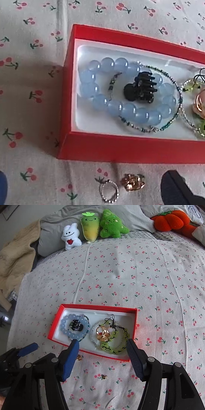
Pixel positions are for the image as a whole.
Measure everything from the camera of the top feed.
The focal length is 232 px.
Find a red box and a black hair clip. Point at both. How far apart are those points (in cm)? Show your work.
Red box: pixel (153, 148), depth ≈ 15.4 cm
Black hair clip: pixel (139, 89), depth ≈ 16.6 cm
Gap across the image ≈ 4.2 cm
Depth gap = 16.6 - 15.4 = 1.2 cm
Straight-line distance = √(gap across the image² + depth gap²) = √(4.2² + 1.2²) = 4.4 cm
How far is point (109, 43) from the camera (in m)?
0.19
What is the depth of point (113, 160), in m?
0.18
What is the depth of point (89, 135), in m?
0.13
